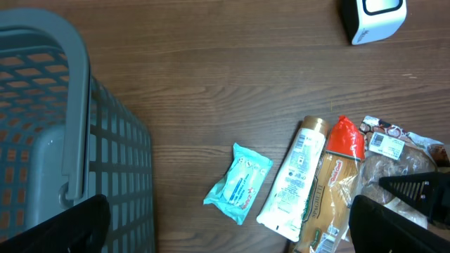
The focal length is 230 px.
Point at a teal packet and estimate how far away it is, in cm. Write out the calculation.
Pixel: (232, 194)
Opposite edges: (223, 212), (255, 152)
Span in pixels = √((255 - 223)² + (212 - 152)²) = 68 px
True span ≈ 12.3 cm
Depth = focal length · true span / span in pixels = 230 · 12.3 / 68 = 41.6 cm
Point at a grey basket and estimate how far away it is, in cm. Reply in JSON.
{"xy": [75, 143], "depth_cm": 17.4}
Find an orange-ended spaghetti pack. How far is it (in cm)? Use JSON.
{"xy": [325, 218], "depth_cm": 36.3}
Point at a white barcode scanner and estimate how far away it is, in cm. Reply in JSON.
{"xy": [374, 17], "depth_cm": 41.9}
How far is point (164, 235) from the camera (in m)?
0.42
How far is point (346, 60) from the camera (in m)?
0.47
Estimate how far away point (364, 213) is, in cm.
8.2
